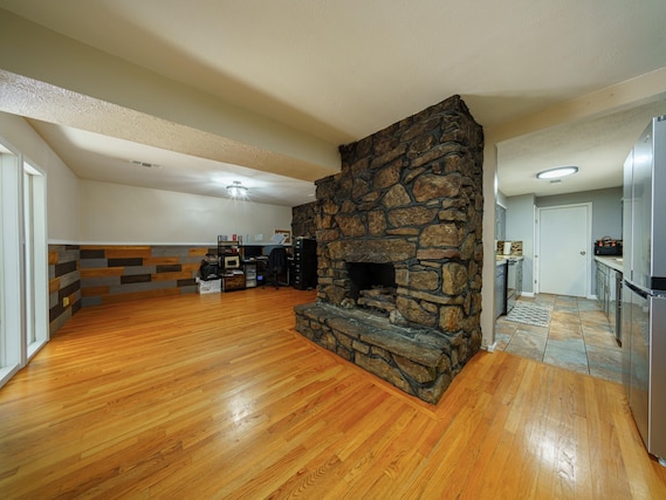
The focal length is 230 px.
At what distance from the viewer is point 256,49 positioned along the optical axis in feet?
4.25

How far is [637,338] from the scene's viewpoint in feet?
4.06

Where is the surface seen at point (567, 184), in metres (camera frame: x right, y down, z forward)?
(4.10, -1.15, 3.91)

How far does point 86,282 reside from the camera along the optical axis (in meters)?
3.78

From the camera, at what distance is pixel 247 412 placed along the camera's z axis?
1.41 m

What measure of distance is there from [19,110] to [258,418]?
2368 mm

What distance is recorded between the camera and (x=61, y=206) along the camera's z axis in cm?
294

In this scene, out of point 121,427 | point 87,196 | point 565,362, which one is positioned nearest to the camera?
point 121,427

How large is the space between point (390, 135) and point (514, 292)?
3.84m

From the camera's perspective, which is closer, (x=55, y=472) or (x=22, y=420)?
(x=55, y=472)

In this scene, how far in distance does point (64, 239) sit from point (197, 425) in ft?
11.3

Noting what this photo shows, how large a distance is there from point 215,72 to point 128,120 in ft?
2.21

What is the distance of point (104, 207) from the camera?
4.03 meters

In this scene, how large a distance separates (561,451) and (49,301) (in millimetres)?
4526

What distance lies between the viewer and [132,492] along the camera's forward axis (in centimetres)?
95

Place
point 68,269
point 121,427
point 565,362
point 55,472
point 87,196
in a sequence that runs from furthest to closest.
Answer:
point 87,196 > point 68,269 > point 565,362 > point 121,427 > point 55,472

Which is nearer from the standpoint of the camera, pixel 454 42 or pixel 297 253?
pixel 454 42

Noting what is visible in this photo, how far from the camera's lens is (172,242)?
4.67 metres

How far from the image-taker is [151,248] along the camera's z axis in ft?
14.6

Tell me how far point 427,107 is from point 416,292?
152 centimetres

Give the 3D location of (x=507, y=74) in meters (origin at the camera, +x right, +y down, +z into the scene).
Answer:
(1.13, -1.14, 1.46)

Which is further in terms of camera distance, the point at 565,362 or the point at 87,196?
the point at 87,196

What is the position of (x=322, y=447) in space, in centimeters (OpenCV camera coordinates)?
(-5, 102, 116)
